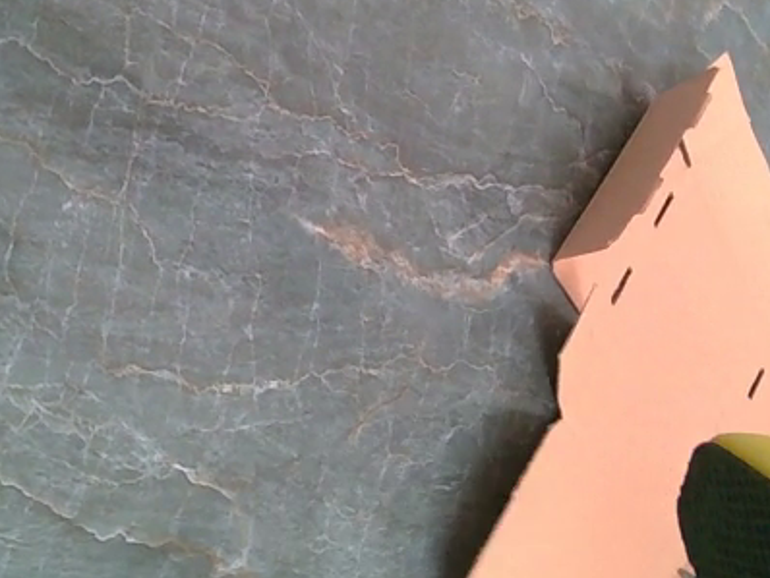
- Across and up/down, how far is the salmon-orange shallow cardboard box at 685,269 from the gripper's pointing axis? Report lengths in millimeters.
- 180 millimeters to the right / 126 millimeters down
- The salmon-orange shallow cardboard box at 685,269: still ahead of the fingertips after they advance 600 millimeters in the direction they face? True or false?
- false
